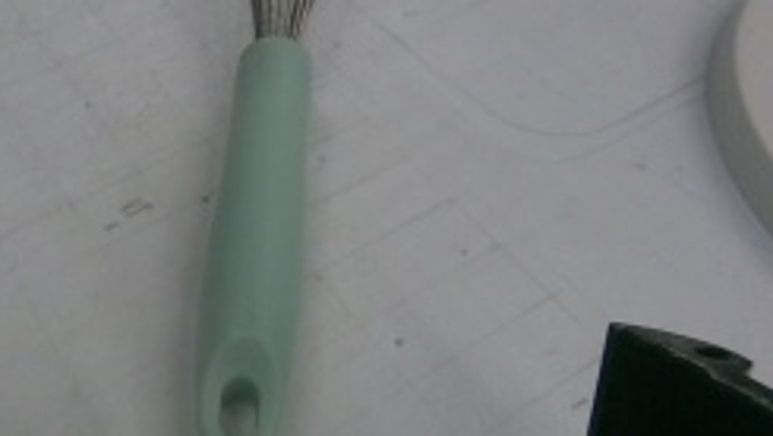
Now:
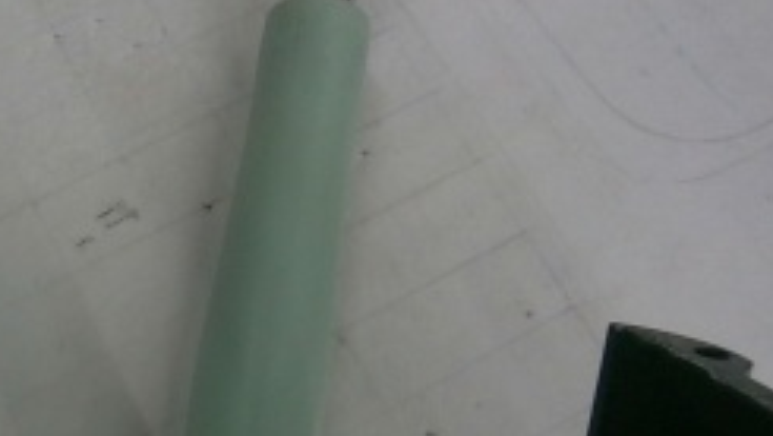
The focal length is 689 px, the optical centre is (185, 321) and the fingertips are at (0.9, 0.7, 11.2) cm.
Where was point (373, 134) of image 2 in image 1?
[326, 145]
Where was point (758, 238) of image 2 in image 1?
[632, 192]
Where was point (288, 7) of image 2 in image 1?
[252, 48]
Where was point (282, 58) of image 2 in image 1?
[250, 77]
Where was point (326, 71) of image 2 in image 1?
[282, 80]
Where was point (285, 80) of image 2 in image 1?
[254, 89]
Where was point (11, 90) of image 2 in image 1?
[54, 136]
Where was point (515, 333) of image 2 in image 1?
[456, 265]
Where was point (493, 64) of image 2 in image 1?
[409, 99]
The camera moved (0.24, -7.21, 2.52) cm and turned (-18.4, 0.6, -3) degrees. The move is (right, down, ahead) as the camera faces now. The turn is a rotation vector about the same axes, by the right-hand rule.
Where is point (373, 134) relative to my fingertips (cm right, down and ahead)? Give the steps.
Same point in image 1: (326, 145)
Lens distortion: small
With the camera's turn undone = (326, 145) rotated by (18.4, -0.6, 3) degrees = (356, -112)
Parallax in y = -112 - 134 = -246 px
Pixels from centre = -112 - 321 = -433 px
Depth = (focal length × move down - pixels from centre × move ahead) / parallax = (689 × (-7.21) - (-433) × 2.52) / (-246) = (-4967.69 - (-1091.16)) / (-246) = -3876.53 / (-246) = 15.8 cm
Right of the camera = (x - centre x) × depth / focal length = (373 - 185) × 15.8 / 689 = 4.3 cm
Down from the camera = (y - centre y) × depth / focal length = (134 - 321) × 15.8 / 689 = -4.3 cm
From the fingertips = (right, down, depth) - fingertips = (4.3, -4.3, 15.8) - (0.9, 0.7, 11.2) = (3.4, -5.0, 4.6) cm
Between the fingers? no
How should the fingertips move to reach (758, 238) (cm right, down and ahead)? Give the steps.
Same point in image 1: (632, 192)
Lens distortion: small
With the camera's turn undone = (632, 192) rotated by (18.4, -0.6, 3) degrees = (686, -31)
Parallax in y = -31 - 238 = -269 px
Pixels from centre = -31 - 321 = -352 px
Depth = (focal length × move down - pixels from centre × move ahead) / parallax = (689 × (-7.21) - (-352) × 2.52) / (-269) = (-4967.69 - (-887.04)) / (-269) = -4080.65 / (-269) = 15.2 cm
Right of the camera ≈ 12.8 cm
Down from the camera ≈ -1.8 cm
From the fingertips = (right, down, depth) - fingertips = (12.8, -1.8, 15.2) - (0.9, 0.7, 11.2) = (11.9, -2.5, 4.0) cm
Between the fingers? no
